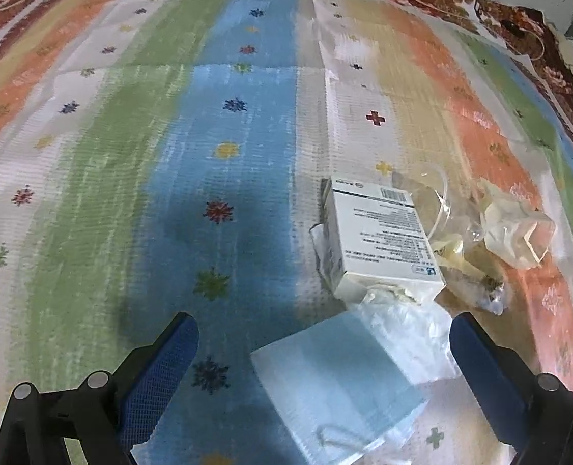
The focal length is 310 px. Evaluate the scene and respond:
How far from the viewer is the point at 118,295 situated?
0.183m

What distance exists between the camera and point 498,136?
0.355 m

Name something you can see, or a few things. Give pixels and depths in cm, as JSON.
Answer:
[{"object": "striped sheet", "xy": [227, 88], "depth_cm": 29.2}, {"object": "bed", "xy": [64, 124], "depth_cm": 24.2}, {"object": "blue face mask", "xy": [337, 396], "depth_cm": 14.8}]

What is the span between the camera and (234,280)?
203 mm

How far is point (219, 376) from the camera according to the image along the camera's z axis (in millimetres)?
169

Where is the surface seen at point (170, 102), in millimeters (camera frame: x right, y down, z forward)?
(-116, -125, 272)

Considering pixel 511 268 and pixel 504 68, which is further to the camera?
pixel 504 68

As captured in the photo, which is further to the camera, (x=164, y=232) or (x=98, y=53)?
(x=98, y=53)

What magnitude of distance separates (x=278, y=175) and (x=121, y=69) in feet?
0.776

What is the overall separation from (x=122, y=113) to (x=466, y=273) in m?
0.333

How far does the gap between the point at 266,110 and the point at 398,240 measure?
0.176 meters

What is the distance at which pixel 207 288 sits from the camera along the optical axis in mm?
196

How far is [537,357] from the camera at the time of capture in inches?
7.82

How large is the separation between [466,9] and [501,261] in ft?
2.708

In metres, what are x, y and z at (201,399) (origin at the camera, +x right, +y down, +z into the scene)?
(-0.053, 0.097, 0.161)

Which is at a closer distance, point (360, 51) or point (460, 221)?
point (460, 221)

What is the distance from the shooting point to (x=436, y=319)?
0.605 feet

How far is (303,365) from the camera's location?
0.543 ft
